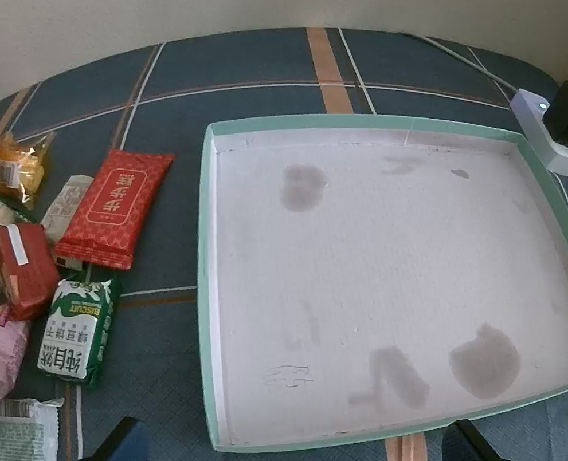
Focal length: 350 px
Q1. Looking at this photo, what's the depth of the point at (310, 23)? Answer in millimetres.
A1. 437 millimetres

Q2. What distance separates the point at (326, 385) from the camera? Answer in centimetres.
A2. 18.7 centimetres

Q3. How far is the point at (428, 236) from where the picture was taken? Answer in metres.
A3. 0.244 metres

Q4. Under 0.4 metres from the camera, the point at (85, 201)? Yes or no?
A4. yes

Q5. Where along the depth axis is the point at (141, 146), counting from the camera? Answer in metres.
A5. 0.304 metres

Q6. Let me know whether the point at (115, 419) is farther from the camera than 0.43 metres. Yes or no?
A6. no

